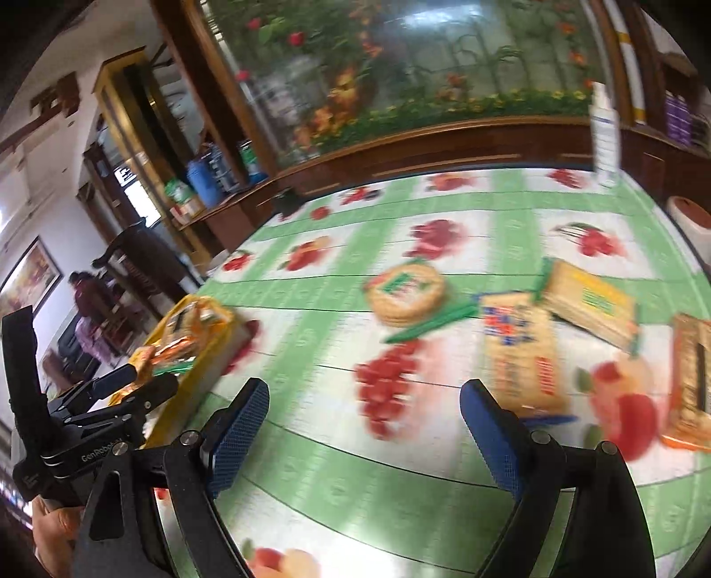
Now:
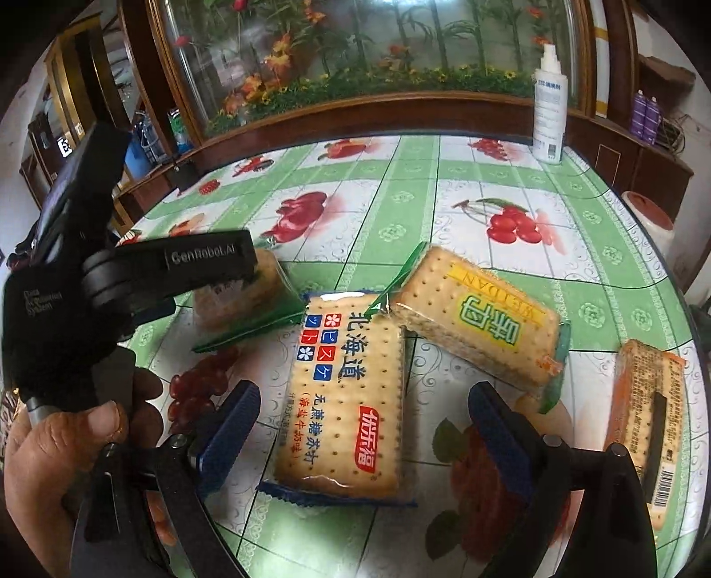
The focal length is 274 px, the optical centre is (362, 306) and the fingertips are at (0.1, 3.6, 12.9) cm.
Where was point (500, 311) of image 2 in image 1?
[603, 298]
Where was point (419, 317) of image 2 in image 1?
[562, 303]
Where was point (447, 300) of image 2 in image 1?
[574, 292]
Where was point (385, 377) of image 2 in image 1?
[549, 341]
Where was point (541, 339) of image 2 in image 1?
[627, 314]
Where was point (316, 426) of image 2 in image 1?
[511, 373]
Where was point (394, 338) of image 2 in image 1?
[548, 318]
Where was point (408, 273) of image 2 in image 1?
[546, 277]
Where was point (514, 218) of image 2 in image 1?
[594, 237]
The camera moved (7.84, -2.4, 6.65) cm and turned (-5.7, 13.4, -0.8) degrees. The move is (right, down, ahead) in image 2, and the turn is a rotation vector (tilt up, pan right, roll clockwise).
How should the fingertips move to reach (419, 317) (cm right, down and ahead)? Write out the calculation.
Match in image 1: (562, 303)
Lens distortion: too large to triangulate
Depth by eye ~ 12.1 cm
Right of the camera = (x - centre x) * depth / focal length = (419 - 362) * 12.1 / 274 = 2.5 cm
Down from the camera = (y - centre y) * depth / focal length = (317 - 306) * 12.1 / 274 = 0.5 cm
From the fingertips = (right, down, depth) - fingertips = (2.5, 0.5, 12.1) - (0.1, 3.6, 12.9) = (2.4, -3.1, -0.8) cm
Is that point where the fingertips would close? no
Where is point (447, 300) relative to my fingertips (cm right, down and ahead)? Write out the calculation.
Match in image 1: (574, 292)
Lens distortion: too large to triangulate
Depth by eye ~ 12.3 cm
Right of the camera = (x - centre x) * depth / focal length = (447 - 362) * 12.3 / 274 = 3.8 cm
Down from the camera = (y - centre y) * depth / focal length = (300 - 306) * 12.3 / 274 = -0.3 cm
From the fingertips = (right, down, depth) - fingertips = (3.8, -0.3, 12.3) - (0.1, 3.6, 12.9) = (3.7, -3.9, -0.6) cm
Is that point where the fingertips would close? no
